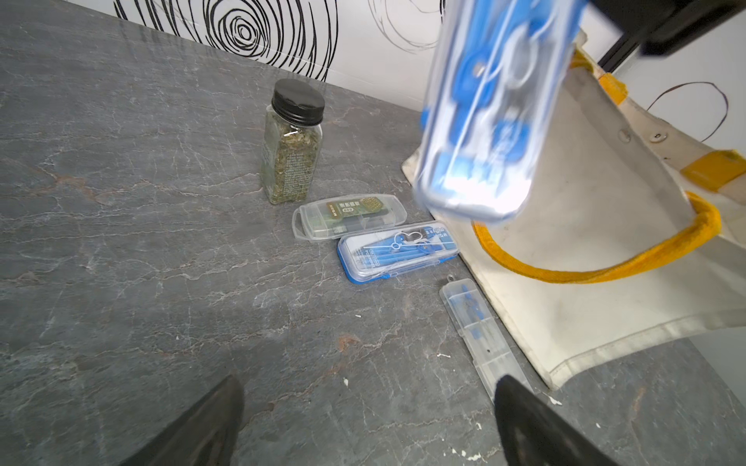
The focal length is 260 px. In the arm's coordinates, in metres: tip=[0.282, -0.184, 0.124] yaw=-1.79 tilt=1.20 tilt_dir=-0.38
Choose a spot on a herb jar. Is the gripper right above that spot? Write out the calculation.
Herb jar: pixel (291, 149)
Spot straight below the gripper: (304, 424)
Gap right in the image ≈ -0.055 m
Gap up in the image ≈ 0.177 m
Image right, in the arm's axes = (cos(yaw), sin(yaw)) = (cos(-1.79), sin(-1.79)) = (-0.217, -0.976)
Image up, in the arm's axes = (-sin(yaw), cos(yaw)) = (0.976, -0.217)
Move = gap right * image right + gap up * image up = -0.055 * (-0.217, -0.976) + 0.177 * (0.976, -0.217) = (0.185, 0.015) m
Target = tip + move = (0.282, -0.184) + (0.185, 0.015) = (0.467, -0.169) m
Length of the move = sqrt(0.185^2 + 0.015^2) = 0.186 m
Lined up (within 0.02 m)? 0.186 >= 0.02, so no
